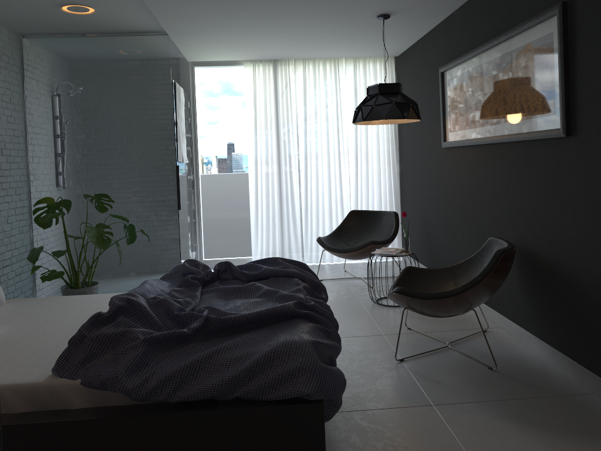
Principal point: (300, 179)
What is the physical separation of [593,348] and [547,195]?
867mm

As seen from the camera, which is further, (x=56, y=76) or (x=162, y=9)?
(x=56, y=76)

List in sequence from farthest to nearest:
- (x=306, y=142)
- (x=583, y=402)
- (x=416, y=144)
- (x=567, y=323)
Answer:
(x=306, y=142) > (x=416, y=144) > (x=567, y=323) > (x=583, y=402)

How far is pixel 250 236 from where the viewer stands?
251 inches

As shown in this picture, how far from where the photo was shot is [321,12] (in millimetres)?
4265

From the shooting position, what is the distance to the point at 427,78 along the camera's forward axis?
203 inches

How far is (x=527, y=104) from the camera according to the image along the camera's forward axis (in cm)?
323

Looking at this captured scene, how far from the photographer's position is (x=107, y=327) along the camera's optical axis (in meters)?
2.17

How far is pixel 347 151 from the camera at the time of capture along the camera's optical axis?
20.7 ft

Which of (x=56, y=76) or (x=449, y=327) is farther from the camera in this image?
(x=56, y=76)

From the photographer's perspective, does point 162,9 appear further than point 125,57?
No

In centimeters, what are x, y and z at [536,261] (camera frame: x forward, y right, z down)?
(321, 146, 51)

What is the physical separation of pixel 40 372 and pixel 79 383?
0.23 m

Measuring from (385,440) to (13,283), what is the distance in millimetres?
3712

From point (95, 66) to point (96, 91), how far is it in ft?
0.81

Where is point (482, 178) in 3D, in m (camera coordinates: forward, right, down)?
(3.96, 1.39, -0.01)

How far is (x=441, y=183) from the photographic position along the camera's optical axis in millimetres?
4893

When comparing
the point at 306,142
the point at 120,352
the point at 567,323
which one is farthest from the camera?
the point at 306,142

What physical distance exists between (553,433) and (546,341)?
0.91 meters

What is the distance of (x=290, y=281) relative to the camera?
2951 mm

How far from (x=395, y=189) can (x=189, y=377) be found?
4679 mm

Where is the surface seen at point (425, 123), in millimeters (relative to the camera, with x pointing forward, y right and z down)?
(5296, 1274, -574)

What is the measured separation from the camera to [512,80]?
341 cm
